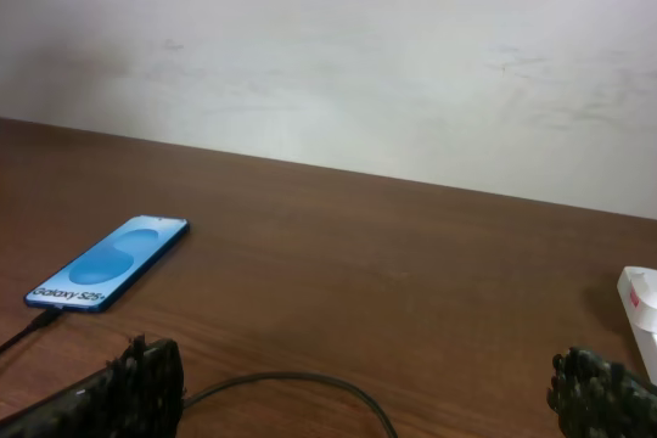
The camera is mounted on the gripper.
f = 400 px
In the pointing direction, the distance still to close between the jaws and the phone seen at (90, 284) is 234 mm.
